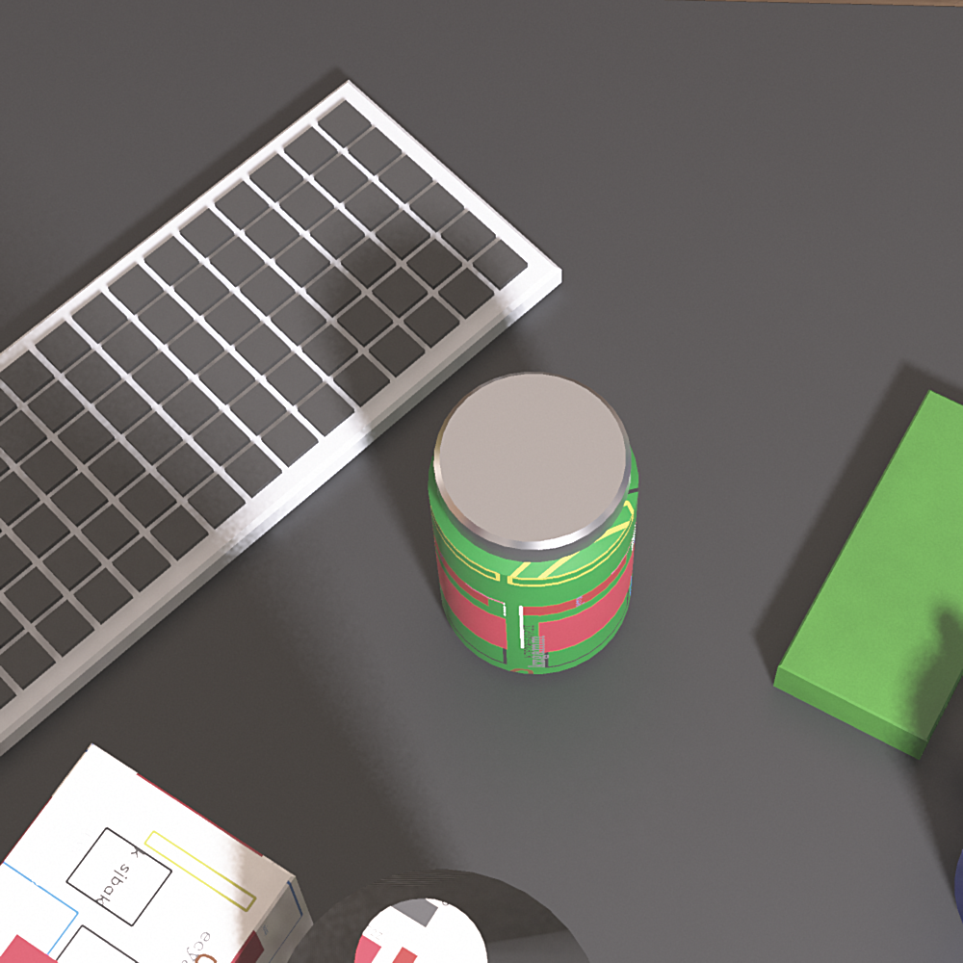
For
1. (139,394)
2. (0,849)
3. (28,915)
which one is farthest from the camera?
(139,394)

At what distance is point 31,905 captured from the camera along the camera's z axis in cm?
63.6

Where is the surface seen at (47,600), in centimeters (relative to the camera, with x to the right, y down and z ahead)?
(-16.5, 4.5, 89.1)

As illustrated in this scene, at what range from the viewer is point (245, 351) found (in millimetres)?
934

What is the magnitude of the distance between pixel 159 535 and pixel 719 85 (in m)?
0.312

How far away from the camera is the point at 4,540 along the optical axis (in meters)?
0.902

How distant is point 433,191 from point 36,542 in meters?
0.218

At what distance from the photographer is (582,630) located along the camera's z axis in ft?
2.804

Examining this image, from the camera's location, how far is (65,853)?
2.106 ft

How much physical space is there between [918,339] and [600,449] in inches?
8.17

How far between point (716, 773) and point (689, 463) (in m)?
0.128

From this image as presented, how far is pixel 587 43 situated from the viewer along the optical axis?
1.012 metres

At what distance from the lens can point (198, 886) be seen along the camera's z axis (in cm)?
63.7

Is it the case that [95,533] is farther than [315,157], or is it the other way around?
[315,157]

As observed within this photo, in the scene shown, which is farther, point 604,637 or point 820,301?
point 820,301

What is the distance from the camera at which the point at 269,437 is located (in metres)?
0.917

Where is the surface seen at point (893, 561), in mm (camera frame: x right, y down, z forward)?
(155, 30, 881)
